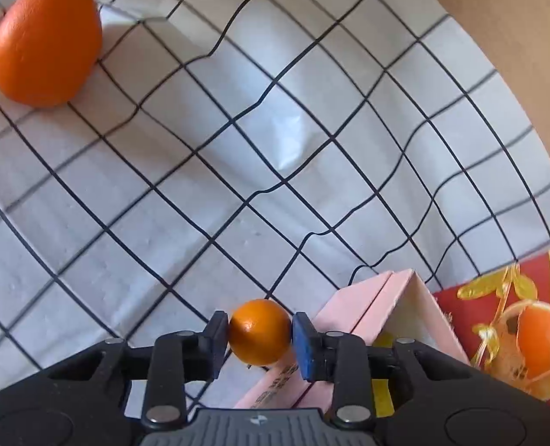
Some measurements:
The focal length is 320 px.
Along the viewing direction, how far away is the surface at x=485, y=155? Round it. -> 18 cm
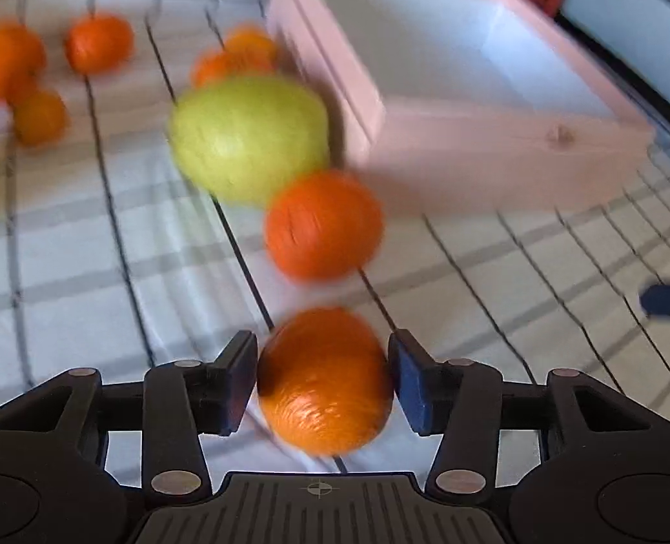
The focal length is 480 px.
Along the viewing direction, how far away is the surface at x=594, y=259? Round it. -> 26 cm
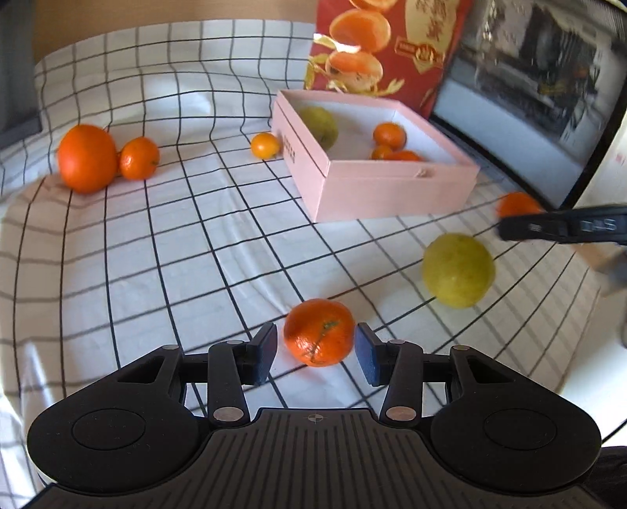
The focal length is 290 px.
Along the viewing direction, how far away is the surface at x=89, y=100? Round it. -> 25 cm
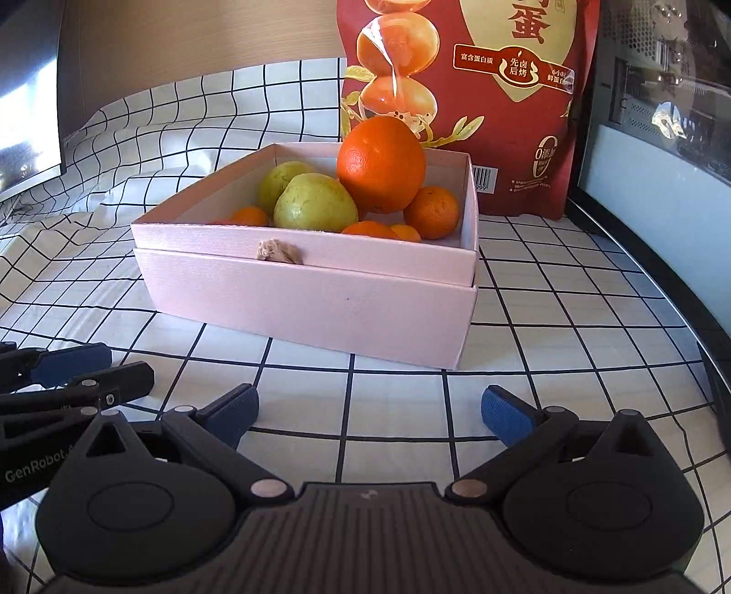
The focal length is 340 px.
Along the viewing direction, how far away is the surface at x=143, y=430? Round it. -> 7 cm
